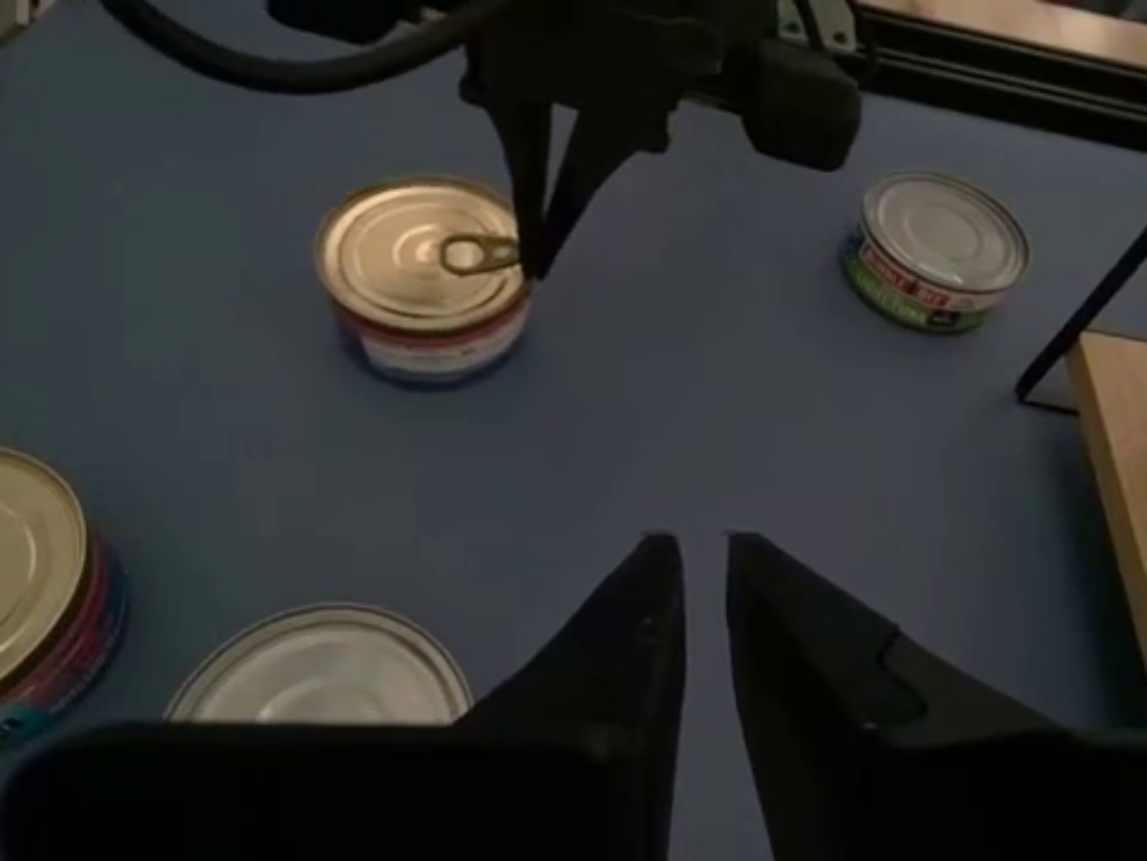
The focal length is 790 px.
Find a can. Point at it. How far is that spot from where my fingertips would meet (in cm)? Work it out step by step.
Where the fingertips would meet: at (701, 570), depth ≈ 10.9 cm
Can: at (937, 247), depth ≈ 37.0 cm
Ahead = object depth - fingertip depth = 37.0 - 10.9 = 26.1 cm
Right of the fingertips ≈ 13.7 cm
Down from the fingertips ≈ -10.8 cm
Straight-line distance = √(ahead² + right² + down²) = √(26.1² + 13.7² + (-10.8)²) = 31.4 cm
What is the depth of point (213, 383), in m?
0.310
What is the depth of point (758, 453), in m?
0.329
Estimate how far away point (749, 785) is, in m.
0.253
